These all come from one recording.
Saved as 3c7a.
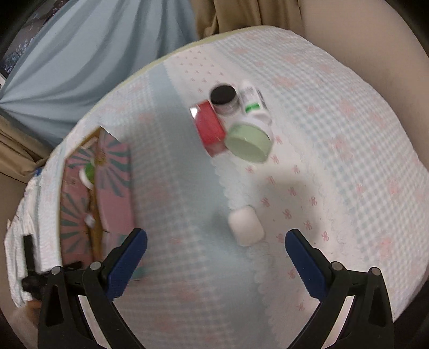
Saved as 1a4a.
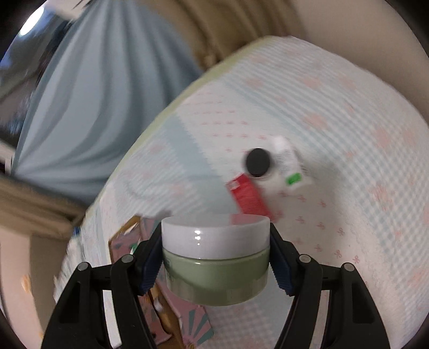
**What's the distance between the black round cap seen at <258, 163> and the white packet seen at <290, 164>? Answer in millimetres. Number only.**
57

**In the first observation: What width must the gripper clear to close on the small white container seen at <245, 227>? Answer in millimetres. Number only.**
46

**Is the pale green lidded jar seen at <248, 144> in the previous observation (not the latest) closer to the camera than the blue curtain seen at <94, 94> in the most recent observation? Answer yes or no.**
yes

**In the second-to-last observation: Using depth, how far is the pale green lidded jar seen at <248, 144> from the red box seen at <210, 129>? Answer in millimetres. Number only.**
79

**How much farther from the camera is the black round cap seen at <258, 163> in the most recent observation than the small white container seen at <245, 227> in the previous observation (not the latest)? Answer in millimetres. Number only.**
41

